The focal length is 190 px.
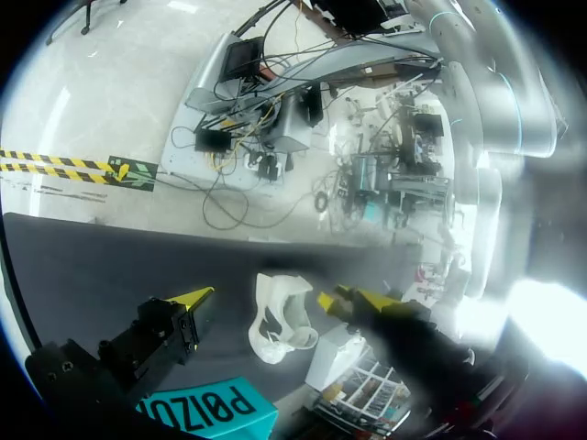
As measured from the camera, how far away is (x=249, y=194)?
4.098ft

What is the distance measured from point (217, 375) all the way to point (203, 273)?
30.2cm

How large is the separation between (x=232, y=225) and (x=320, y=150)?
1103mm

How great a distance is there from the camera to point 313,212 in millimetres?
1745

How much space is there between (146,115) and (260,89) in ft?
2.061

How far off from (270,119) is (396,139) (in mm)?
2188

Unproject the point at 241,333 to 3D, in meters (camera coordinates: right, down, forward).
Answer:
(-0.110, 0.270, 0.407)

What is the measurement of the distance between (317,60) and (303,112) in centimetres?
46.9

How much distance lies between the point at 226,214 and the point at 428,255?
2330 mm

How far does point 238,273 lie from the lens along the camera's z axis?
0.388 meters

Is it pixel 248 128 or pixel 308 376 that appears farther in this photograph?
pixel 248 128

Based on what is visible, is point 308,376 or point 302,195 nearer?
point 308,376

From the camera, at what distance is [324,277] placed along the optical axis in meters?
0.624

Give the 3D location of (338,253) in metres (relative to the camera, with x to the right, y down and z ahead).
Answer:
(0.187, 0.113, 0.673)

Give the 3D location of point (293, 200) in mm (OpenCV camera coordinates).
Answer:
(56, -176, 1552)

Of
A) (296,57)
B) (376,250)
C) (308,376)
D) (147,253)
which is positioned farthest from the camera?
(296,57)

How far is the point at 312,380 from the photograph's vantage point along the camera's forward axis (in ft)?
2.146

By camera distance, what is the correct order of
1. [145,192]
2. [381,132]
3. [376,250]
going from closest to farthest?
[145,192], [376,250], [381,132]

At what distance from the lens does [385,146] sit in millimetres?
2629

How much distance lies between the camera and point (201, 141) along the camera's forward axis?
0.866 metres

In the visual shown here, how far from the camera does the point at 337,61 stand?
1.793 feet

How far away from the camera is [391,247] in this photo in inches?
48.09

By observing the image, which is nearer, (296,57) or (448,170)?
(296,57)
